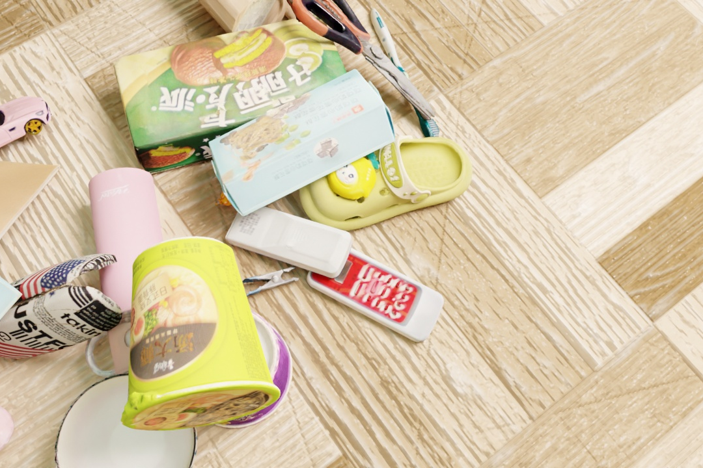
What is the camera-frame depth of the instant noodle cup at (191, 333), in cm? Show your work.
Opposite edges: (201, 236), (201, 426)
Physical size across the line of sight ≈ 14.3 cm
Apparent size = 426 - 236 = 190 px
Focal length ≈ 600 px
Distance = focal length · physical size / apparent size = 600 · 14.3 / 190 = 45.2 cm
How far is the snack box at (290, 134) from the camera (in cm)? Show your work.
Opposite edges: (219, 182), (383, 100)
Physical size across the line of sight ≈ 18.2 cm
Apparent size = √((383 - 219)² + (182 - 100)²) = 183 px
Distance = focal length · physical size / apparent size = 600 · 18.2 / 183 = 59.7 cm
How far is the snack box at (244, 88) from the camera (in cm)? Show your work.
Opposite edges: (126, 117), (343, 63)
Physical size across the line of sight ≈ 24.4 cm
Apparent size = √((343 - 126)² + (117 - 63)²) = 224 px
Distance = focal length · physical size / apparent size = 600 · 24.4 / 224 = 65.4 cm
